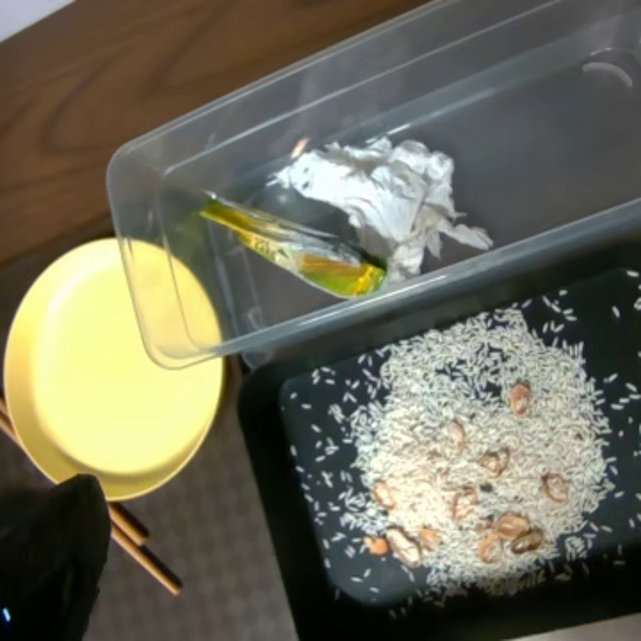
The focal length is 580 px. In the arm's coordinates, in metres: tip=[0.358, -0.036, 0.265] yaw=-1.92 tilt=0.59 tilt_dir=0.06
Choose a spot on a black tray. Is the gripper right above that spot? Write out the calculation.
Black tray: at (629, 273)
Going straight down, the gripper lands at: (501, 420)
Error right in the picture ≈ 0.077 m
Error up in the picture ≈ 0.088 m
Picture right, in the arm's axes = (cos(yaw), sin(yaw)) = (cos(-1.92), sin(-1.92)) = (-0.342, -0.940)
Picture up, in the arm's axes = (-sin(yaw), cos(yaw)) = (0.940, -0.342)
Move = error right * picture right + error up * picture up = 0.077 * (-0.342, -0.940) + 0.088 * (0.940, -0.342) = (0.056, -0.102) m
New position = tip + move = (0.358, -0.036) + (0.056, -0.102) = (0.414, -0.138) m
Distance to move = sqrt(0.056^2 + (-0.102)^2) = 0.116 m
Lined up (within 0.02 m)? 0.116 >= 0.02, so no
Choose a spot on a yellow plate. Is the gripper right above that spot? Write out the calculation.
Yellow plate: at (111, 412)
Going straight down, the gripper lands at: (501, 420)
Error right in the picture ≈ -0.285 m
Error up in the picture ≈ -0.001 m
Picture right, in the arm's axes = (cos(yaw), sin(yaw)) = (cos(-1.92), sin(-1.92)) = (-0.342, -0.940)
Picture up, in the arm's axes = (-sin(yaw), cos(yaw)) = (0.940, -0.342)
Move = error right * picture right + error up * picture up = -0.285 * (-0.342, -0.940) + (-0.001) * (0.940, -0.342) = (0.097, 0.268) m
New position = tip + move = (0.358, -0.036) + (0.097, 0.268) = (0.455, 0.232) m
Distance to move = sqrt(0.097^2 + 0.268^2) = 0.285 m
Lined up (within 0.02 m)? 0.285 >= 0.02, so no
